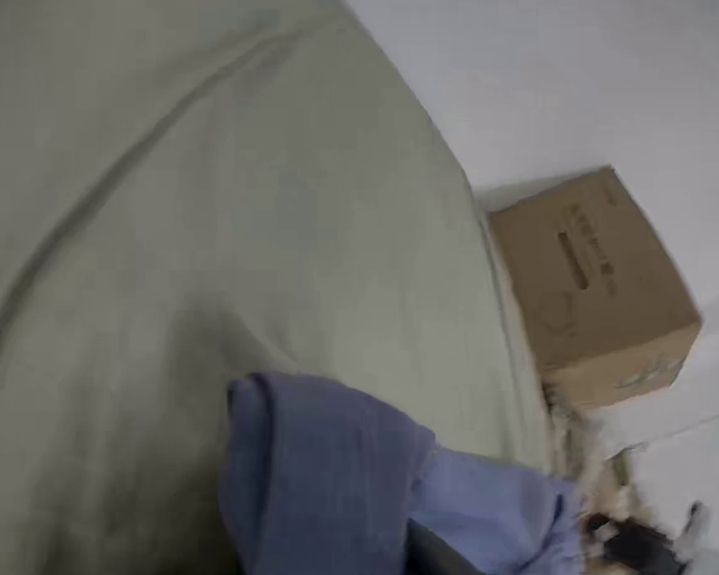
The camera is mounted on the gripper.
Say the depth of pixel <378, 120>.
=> About 0.385 m from the camera.
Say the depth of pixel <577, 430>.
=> About 0.740 m from the camera.
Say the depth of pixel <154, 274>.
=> About 0.092 m from the camera.
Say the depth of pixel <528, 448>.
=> About 0.453 m from the camera.
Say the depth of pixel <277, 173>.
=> About 0.167 m from the camera.
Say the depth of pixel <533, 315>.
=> About 0.938 m from the camera.
